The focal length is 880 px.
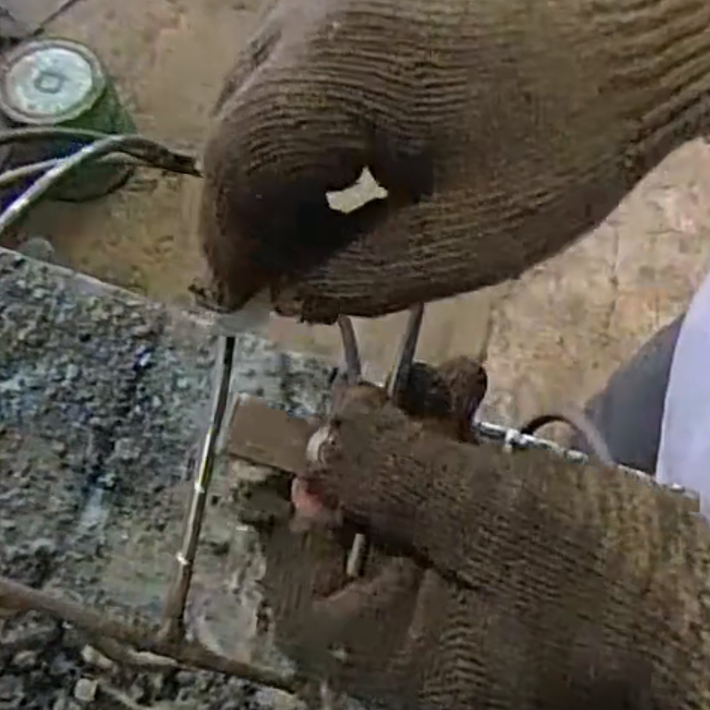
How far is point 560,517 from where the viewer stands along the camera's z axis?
217 millimetres

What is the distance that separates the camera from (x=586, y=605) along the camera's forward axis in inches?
8.55

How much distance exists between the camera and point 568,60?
19.1 centimetres

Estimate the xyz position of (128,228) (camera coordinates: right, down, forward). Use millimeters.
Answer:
(-367, -205, 1416)

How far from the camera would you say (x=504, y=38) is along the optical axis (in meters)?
0.188

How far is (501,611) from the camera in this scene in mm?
221

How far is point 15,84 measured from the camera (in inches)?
51.71

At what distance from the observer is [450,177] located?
7.78 inches

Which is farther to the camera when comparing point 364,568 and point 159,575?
point 159,575

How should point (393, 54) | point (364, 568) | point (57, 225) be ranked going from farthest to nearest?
point (57, 225) → point (364, 568) → point (393, 54)

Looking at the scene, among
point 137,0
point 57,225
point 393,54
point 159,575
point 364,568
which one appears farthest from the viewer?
point 137,0

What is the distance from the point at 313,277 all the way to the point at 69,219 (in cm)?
126.7

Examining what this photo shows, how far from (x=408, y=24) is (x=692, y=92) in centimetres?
7.1

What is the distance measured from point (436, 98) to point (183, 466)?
19.4cm

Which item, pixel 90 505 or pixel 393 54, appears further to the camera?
pixel 90 505

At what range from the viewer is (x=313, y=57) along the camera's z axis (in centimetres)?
18.8

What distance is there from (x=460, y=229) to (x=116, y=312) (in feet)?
0.642

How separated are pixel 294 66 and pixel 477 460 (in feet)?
0.349

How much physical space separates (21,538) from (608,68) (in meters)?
0.259

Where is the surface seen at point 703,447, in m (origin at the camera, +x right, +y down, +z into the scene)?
(0.129, 0.034, 0.324)

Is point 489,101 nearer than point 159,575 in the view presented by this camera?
Yes

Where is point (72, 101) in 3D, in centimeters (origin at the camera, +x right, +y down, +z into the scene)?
(-41.7, -37.5, 129.3)

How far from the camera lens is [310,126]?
0.628 ft
